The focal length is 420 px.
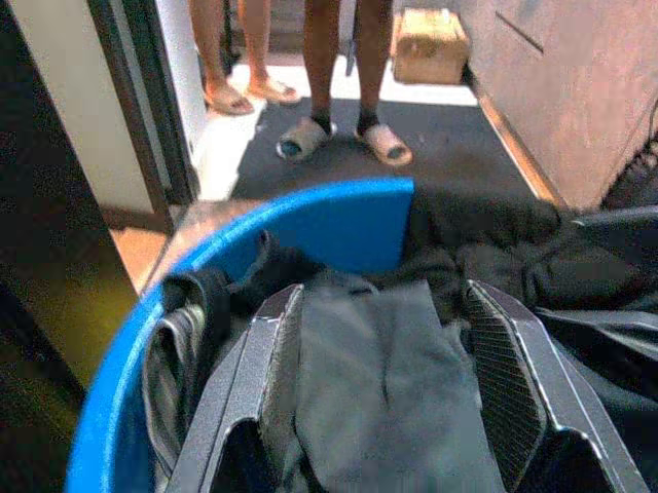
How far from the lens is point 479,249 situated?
27.6 centimetres

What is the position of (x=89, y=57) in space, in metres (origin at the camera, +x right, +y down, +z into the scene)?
(-0.452, -0.359, 0.782)

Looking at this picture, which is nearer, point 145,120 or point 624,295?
point 624,295

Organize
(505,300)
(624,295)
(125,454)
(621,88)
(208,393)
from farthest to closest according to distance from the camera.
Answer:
(621,88) > (624,295) > (125,454) > (505,300) > (208,393)

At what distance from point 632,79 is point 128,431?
1.03m

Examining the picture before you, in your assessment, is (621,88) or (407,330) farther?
(621,88)

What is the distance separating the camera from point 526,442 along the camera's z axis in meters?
0.07

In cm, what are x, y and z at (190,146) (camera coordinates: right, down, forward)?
(-35.6, -25.7, 105.7)

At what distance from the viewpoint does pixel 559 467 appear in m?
0.07

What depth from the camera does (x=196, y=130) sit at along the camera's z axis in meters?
1.09

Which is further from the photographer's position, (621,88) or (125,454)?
(621,88)

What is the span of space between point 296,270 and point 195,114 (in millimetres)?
977

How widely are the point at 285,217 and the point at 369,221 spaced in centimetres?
6.2

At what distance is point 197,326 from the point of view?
17.9 centimetres

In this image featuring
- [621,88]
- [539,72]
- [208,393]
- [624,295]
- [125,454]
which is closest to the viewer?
[208,393]

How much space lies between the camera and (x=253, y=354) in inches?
3.09

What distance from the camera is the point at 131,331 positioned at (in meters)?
0.18

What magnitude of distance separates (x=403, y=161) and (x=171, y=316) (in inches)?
46.00

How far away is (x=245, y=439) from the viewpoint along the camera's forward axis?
0.07 m

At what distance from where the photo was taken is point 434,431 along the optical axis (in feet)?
0.55

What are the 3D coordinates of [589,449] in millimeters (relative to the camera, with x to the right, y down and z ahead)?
(39, 30, 63)

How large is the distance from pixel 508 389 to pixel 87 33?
0.93m

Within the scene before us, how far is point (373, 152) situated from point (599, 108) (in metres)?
0.60
